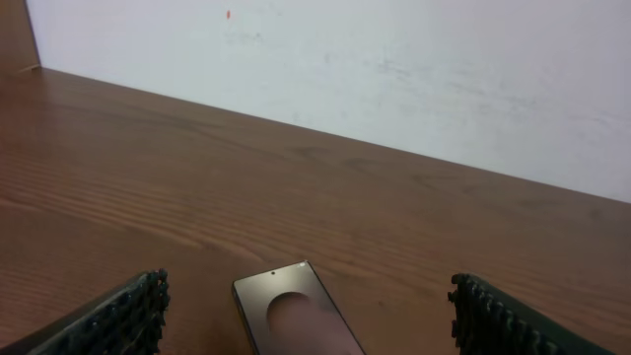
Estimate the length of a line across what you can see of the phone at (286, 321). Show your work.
Actual span ≈ 7.6 cm
Edge pixels: (248, 335), (334, 305)
Span in pixels = √((334 - 248)² + (335 - 305)²) = 91 px
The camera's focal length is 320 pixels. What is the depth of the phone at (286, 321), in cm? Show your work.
Distance from the camera = focal length · actual span / span in pixels = 320 · 7.6 / 91 = 26.7 cm
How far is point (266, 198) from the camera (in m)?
0.406
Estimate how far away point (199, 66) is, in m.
0.580
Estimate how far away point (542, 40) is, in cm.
51.6
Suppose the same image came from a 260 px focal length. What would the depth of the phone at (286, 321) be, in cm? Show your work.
Distance from the camera = focal length · actual span / span in pixels = 260 · 7.6 / 91 = 21.7 cm
